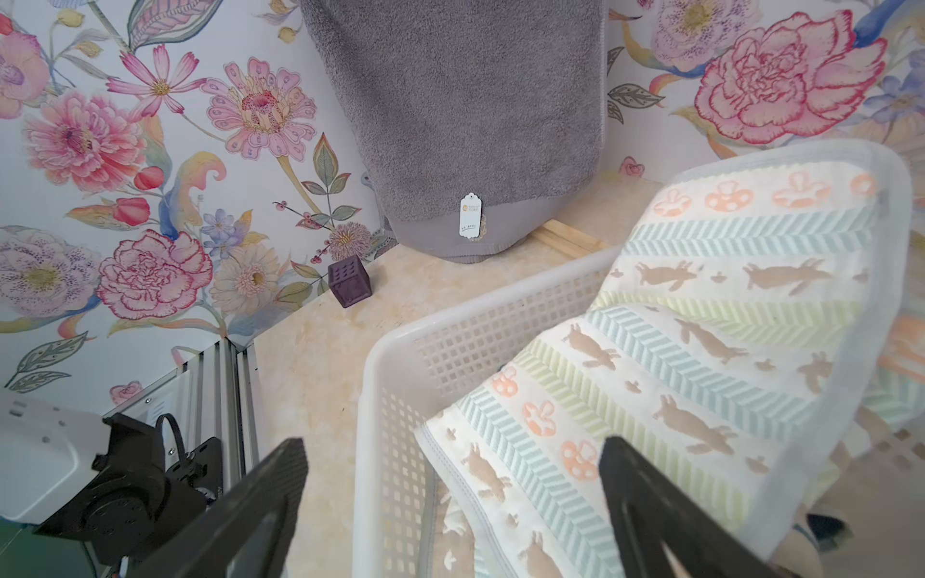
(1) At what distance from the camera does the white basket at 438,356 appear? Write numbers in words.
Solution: three hundred fifty-two millimetres
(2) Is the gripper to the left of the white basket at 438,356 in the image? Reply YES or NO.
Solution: NO
